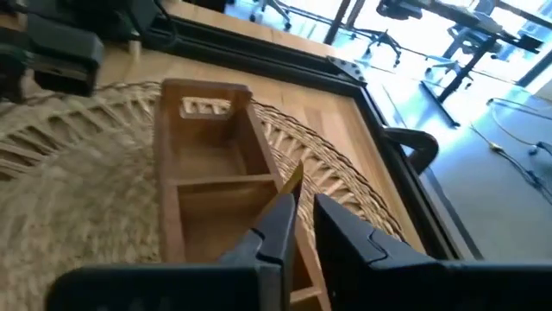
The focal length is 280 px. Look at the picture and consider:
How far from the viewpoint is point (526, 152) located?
2.603 meters

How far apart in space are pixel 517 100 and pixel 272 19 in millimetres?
3289

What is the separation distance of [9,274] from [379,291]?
194 millimetres

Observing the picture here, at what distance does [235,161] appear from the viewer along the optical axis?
0.799 feet

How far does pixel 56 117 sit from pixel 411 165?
35.6cm

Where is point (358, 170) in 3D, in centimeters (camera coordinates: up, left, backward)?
(-1.7, -8.6, -31.3)

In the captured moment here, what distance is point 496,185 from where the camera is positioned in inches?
81.69

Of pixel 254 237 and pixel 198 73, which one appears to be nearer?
pixel 254 237

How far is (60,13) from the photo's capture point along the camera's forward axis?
0.968ft

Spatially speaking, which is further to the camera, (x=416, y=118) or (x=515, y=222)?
(x=416, y=118)

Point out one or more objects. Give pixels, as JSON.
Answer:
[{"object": "orange-edged tea sachet", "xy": [293, 178]}]

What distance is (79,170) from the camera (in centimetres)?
20.3

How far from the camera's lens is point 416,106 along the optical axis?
260.1 centimetres

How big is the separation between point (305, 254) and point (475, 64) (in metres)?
3.012

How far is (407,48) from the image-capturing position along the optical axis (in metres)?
3.406

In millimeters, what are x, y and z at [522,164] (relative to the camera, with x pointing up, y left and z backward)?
(-77, -2088, -2406)

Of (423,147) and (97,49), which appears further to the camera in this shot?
(423,147)

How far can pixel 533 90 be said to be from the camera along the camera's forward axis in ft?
12.091
